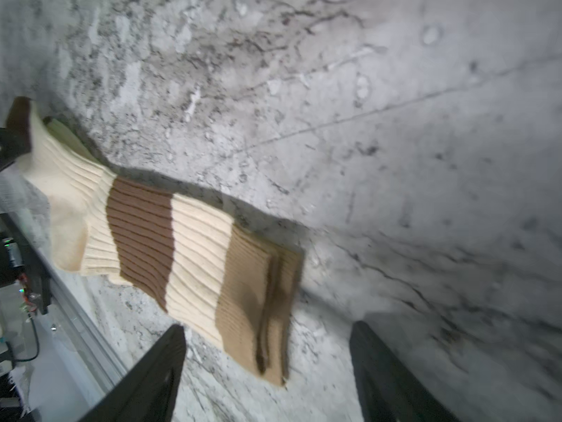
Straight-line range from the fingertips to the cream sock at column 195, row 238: 0.060 metres.
